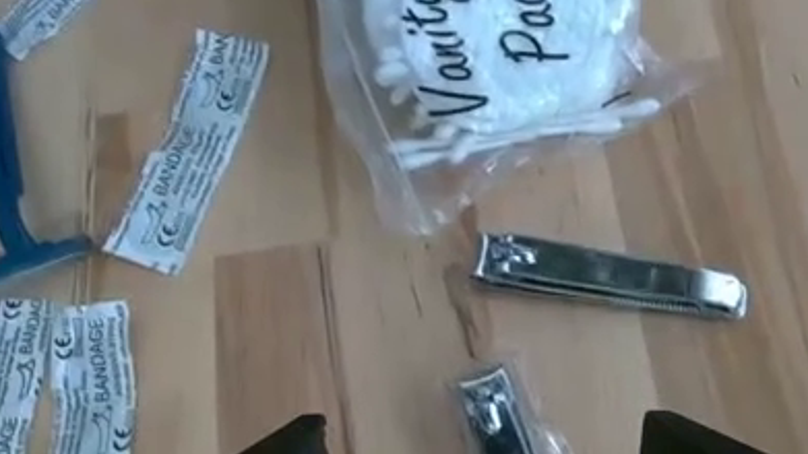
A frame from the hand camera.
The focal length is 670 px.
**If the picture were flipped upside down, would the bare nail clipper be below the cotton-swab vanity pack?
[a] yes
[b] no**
[b]

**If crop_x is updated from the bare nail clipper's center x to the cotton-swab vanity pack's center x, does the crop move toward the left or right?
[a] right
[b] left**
[b]

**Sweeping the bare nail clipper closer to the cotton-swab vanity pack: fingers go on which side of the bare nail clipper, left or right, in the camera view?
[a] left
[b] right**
[b]

